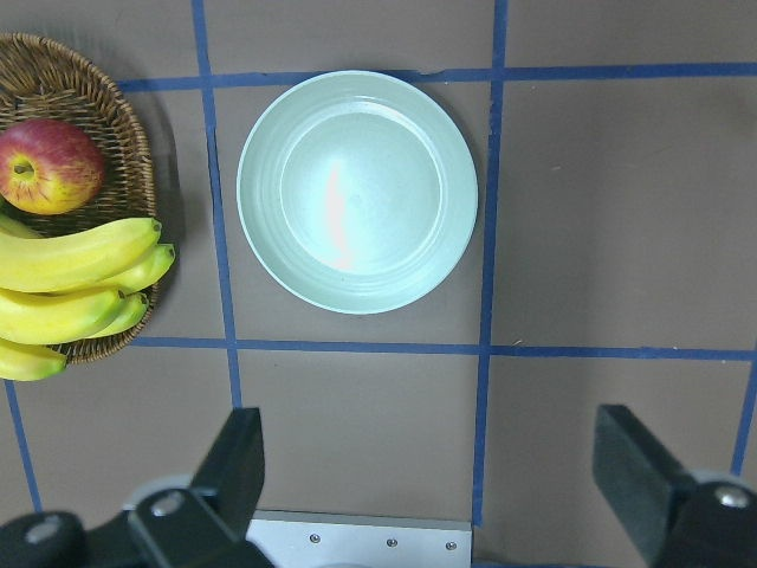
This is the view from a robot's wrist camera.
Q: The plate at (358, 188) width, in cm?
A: 20 cm.
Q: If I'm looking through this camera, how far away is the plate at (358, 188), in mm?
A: 468 mm.
